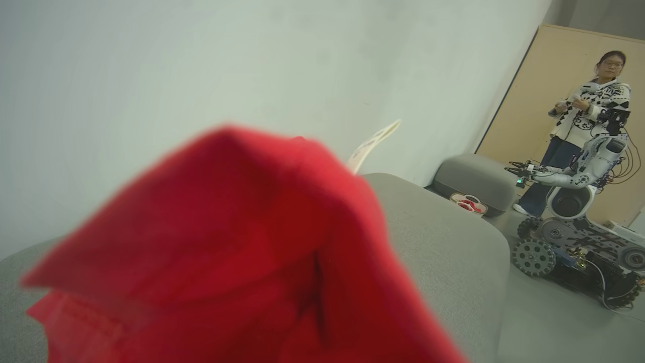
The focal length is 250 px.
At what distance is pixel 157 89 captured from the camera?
35.0 cm

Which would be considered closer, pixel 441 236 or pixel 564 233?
pixel 441 236

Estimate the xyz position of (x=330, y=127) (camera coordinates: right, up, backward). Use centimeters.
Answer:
(1.6, 19.6, -65.7)

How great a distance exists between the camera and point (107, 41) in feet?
0.936

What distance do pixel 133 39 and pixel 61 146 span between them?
0.170m

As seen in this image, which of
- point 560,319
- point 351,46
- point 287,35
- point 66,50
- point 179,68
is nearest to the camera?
point 66,50

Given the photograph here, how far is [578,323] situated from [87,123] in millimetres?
1804

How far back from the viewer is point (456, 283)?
471mm

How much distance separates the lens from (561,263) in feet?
4.024

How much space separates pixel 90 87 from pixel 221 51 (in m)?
0.184

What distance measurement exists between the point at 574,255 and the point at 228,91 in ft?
5.521

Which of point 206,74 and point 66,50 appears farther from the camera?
point 206,74

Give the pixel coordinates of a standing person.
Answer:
[594,101]

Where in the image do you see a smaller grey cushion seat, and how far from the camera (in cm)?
[473,176], 155.9 cm

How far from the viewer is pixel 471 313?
0.414 meters

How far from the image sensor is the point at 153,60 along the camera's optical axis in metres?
0.329

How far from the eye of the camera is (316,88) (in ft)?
1.805

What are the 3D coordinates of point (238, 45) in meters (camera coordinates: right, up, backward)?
(-0.140, 0.253, -0.393)

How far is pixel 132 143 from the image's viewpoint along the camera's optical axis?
0.364 metres
